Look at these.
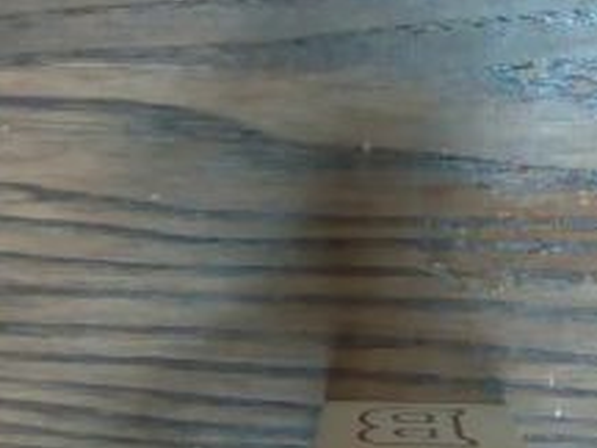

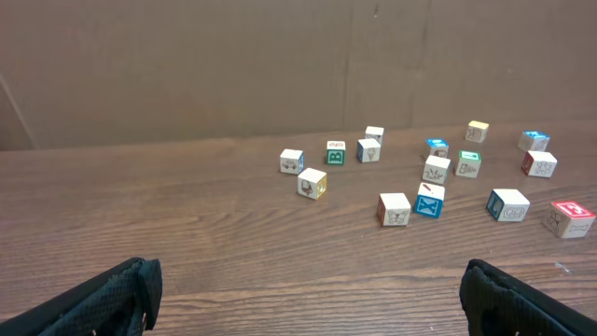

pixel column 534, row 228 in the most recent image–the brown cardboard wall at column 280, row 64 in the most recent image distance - 456 mm
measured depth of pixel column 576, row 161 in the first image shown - 141 mm
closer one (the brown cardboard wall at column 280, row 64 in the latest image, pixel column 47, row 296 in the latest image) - pixel column 47, row 296 in the latest image
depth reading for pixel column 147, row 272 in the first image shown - 149 mm
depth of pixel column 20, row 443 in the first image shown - 153 mm
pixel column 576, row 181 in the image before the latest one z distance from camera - 141 mm
